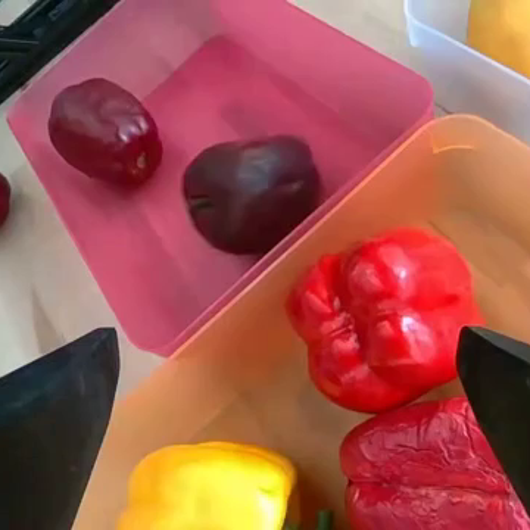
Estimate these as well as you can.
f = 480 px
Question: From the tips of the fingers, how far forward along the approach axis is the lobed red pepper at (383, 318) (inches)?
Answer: Approximately 2.3 inches.

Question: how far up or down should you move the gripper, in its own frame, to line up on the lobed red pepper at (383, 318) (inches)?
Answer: 0.9 inches down.

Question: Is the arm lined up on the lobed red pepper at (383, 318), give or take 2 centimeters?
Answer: no

